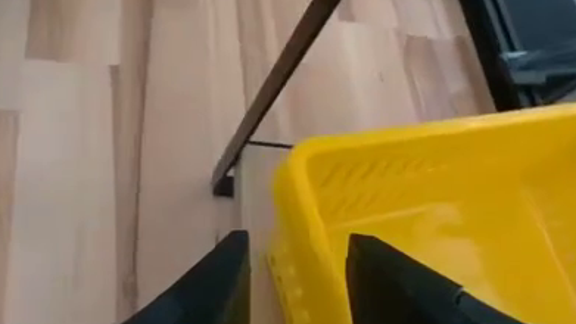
Along the viewing direction, how far away is the bright yellow rectangular plastic basket near (498, 237)?
Answer: It's roughly 22.6 centimeters from the lens.
Work out how far pixel (279, 103) is from the camera's viewpoint.
Answer: The depth is 27.2 centimeters.
distance camera pixel (84, 86)
Answer: 23.5 centimeters.
Compare the depth of pixel (445, 265) and pixel (366, 173); which is closer to the camera?
Answer: Pixel (366, 173) is in front.
Estimate the camera's range to pixel (423, 181).
Answer: Roughly 18.9 centimeters.
Pixel (445, 265) is how far from the bright yellow rectangular plastic basket near (498, 237)?
Answer: Somewhere around 3.4 centimeters.
